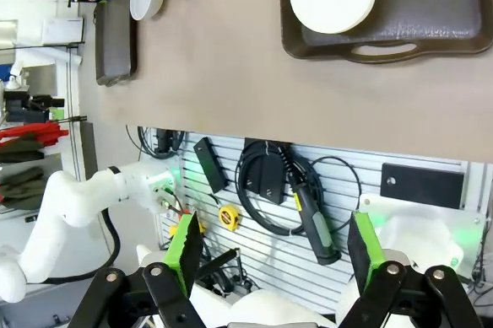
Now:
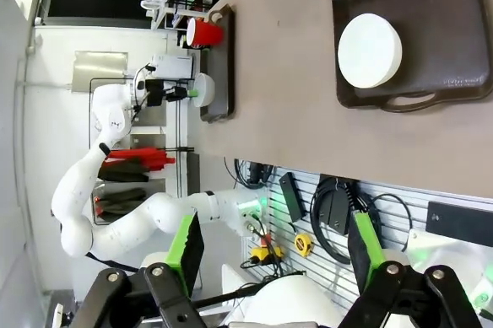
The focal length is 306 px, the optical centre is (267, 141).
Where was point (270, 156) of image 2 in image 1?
[190, 122]
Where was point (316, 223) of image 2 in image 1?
[244, 193]
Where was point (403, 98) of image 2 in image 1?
[371, 47]
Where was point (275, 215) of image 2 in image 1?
[192, 186]
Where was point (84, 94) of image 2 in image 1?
out of view
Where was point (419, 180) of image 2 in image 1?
[391, 142]
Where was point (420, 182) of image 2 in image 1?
[393, 145]
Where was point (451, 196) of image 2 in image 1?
[412, 157]
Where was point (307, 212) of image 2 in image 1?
[231, 181]
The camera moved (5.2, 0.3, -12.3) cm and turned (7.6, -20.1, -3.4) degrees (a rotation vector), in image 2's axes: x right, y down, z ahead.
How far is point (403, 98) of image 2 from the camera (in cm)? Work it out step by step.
In image 1: (371, 47)
Lens distortion: too large to triangulate
Depth ≈ 42.9 cm
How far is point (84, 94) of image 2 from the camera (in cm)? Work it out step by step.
In image 1: out of view, so can't triangulate
Depth ≈ 372.3 cm
